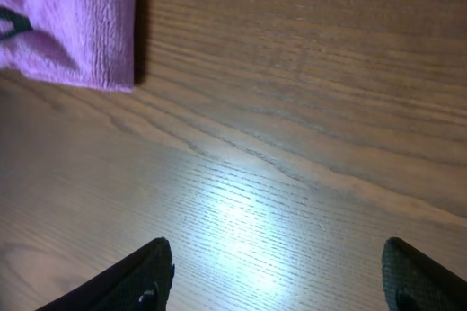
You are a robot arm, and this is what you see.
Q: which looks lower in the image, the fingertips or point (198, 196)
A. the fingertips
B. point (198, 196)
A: A
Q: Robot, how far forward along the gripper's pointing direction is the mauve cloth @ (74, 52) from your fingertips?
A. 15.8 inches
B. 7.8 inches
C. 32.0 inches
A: B
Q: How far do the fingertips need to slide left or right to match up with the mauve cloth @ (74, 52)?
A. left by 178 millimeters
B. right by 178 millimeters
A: A
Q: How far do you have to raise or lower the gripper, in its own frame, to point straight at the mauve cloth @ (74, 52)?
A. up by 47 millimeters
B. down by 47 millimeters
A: A
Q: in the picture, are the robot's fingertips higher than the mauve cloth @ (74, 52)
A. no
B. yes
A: A
